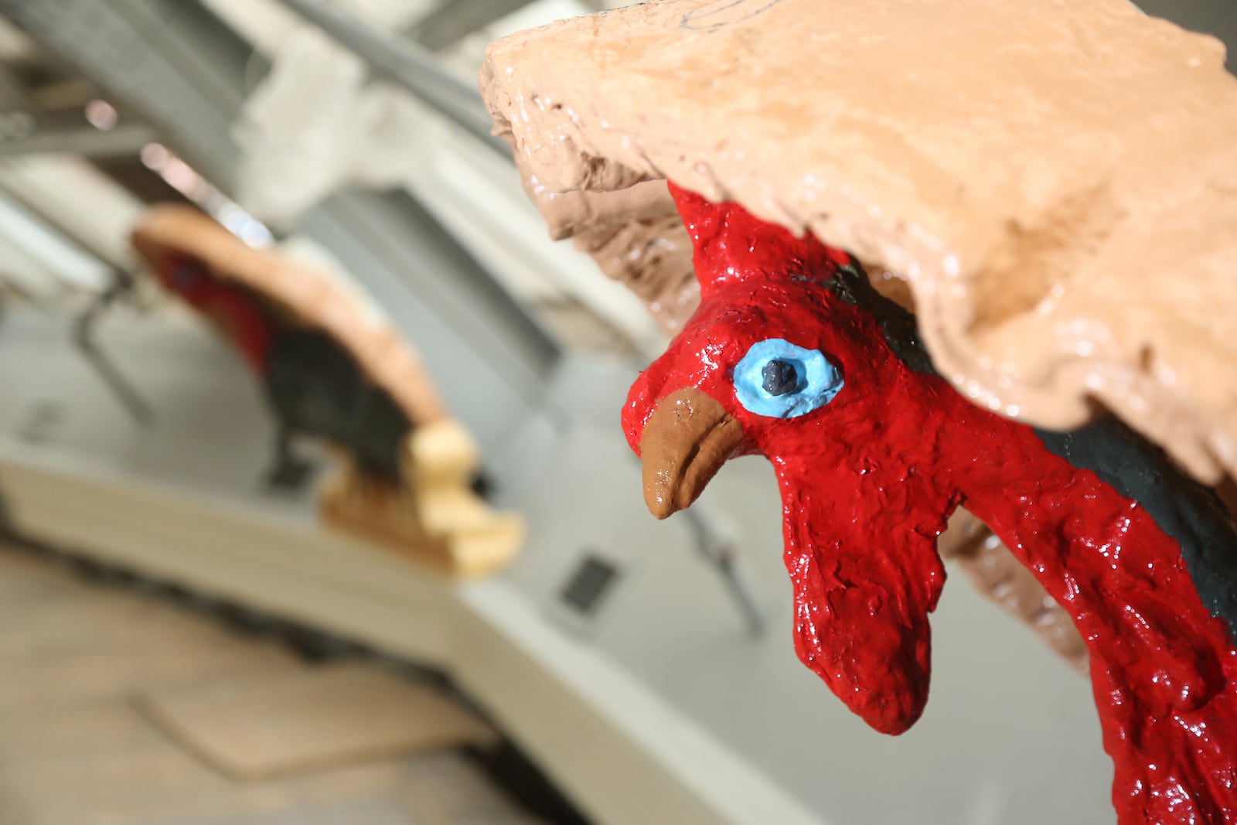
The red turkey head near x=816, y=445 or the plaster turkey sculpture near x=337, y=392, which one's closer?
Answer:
red turkey head
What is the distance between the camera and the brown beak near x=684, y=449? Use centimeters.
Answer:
35
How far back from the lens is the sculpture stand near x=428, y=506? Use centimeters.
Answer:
97
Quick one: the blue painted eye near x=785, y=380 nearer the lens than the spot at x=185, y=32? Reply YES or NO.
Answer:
YES
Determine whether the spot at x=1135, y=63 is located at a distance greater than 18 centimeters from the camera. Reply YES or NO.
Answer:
YES
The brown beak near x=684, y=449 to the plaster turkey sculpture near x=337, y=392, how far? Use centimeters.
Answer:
69
